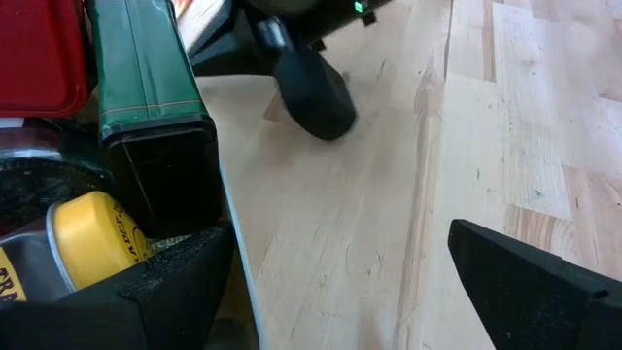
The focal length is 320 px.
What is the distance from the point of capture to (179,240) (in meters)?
0.10

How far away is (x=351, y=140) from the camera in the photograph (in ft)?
0.73

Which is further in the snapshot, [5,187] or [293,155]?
[293,155]

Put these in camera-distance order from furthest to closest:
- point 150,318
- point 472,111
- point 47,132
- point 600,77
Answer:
point 600,77 → point 472,111 → point 47,132 → point 150,318

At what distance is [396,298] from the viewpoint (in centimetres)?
16.4

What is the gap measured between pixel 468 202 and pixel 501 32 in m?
0.23

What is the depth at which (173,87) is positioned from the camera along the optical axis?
81 mm

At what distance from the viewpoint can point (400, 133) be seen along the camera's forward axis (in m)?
0.23

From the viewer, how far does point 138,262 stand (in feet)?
0.26

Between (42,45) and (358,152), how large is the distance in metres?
0.17

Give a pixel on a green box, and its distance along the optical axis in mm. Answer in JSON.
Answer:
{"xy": [146, 79], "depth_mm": 82}

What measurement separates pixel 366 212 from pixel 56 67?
6.16 inches

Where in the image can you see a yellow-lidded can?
(92, 238)

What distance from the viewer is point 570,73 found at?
0.29 meters

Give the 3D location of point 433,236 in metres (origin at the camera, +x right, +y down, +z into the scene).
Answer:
(0.071, 0.035, 0.186)

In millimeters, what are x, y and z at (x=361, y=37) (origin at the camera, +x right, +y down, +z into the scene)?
(46, -137, 306)

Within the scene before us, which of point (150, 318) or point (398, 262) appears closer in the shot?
point (150, 318)

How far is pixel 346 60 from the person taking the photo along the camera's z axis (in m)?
0.28

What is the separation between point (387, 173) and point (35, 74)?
17.8cm
